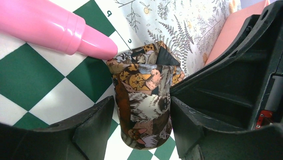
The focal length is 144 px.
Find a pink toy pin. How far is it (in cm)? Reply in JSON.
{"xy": [60, 30], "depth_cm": 9.7}
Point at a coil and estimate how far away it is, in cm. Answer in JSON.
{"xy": [143, 100], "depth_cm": 10.2}
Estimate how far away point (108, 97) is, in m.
0.138
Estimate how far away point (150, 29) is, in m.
0.196
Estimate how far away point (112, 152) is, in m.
0.152
